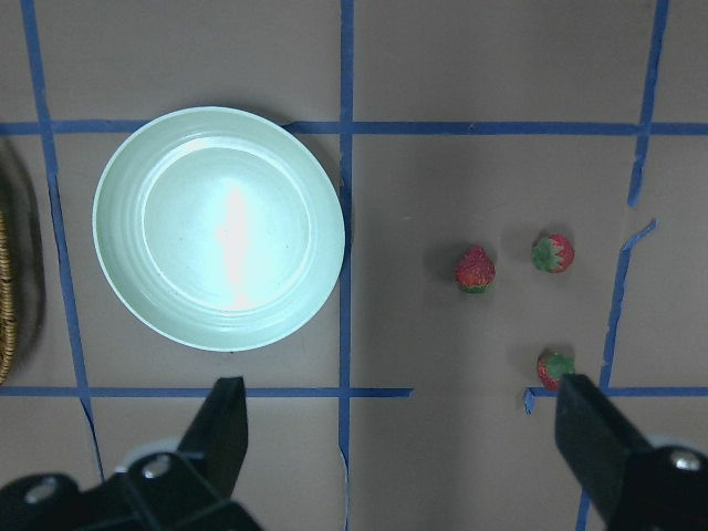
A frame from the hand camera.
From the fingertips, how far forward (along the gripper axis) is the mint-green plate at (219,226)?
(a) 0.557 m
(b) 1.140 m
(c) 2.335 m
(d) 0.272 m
(d) 0.272 m
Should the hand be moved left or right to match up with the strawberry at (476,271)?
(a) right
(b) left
(a) right
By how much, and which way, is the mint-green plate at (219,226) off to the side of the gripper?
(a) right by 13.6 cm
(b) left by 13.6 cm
(b) left by 13.6 cm
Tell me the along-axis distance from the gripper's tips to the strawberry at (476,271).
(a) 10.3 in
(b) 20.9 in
(a) 10.3 in
